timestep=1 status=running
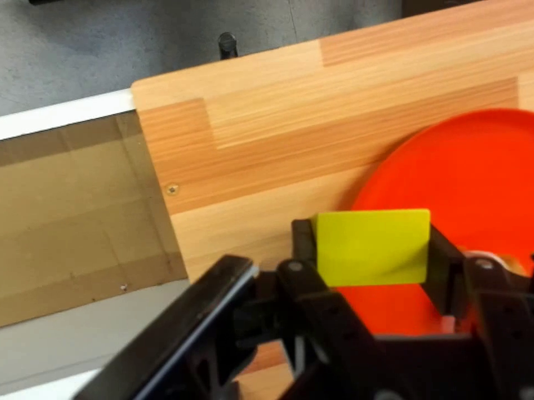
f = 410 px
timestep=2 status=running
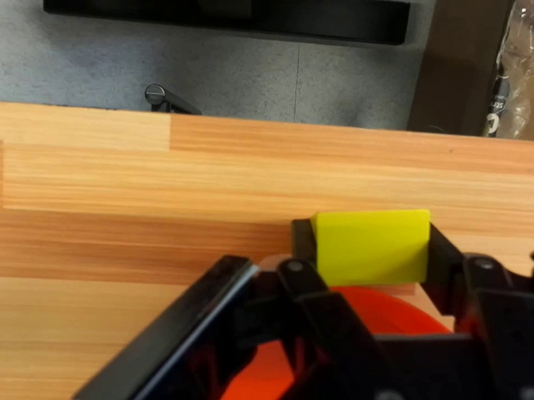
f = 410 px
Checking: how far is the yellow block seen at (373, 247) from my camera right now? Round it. ~15 cm
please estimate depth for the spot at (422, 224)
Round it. ~15 cm
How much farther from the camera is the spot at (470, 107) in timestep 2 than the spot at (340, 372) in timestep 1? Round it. 38 cm
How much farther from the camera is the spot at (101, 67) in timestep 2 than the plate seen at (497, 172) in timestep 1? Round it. 48 cm
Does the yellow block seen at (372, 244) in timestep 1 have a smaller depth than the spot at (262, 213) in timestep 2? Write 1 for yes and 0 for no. 1
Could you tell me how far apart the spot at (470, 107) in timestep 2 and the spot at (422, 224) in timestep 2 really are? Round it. ~37 cm
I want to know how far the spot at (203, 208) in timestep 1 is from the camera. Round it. ~25 cm
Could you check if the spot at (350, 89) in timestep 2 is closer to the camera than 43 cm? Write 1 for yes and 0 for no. 0
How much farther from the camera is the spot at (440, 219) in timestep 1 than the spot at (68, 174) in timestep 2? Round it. 7 cm
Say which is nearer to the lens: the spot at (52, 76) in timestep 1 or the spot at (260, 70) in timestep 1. The spot at (260, 70) in timestep 1
